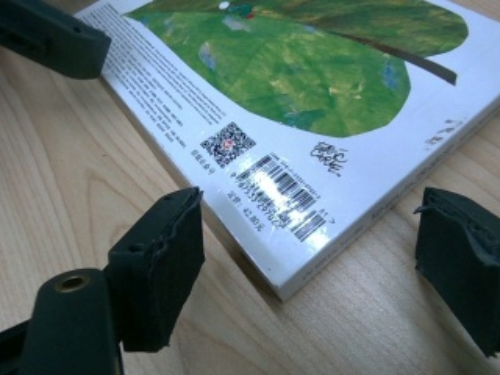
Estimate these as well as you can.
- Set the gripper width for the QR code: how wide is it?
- 1.3 cm
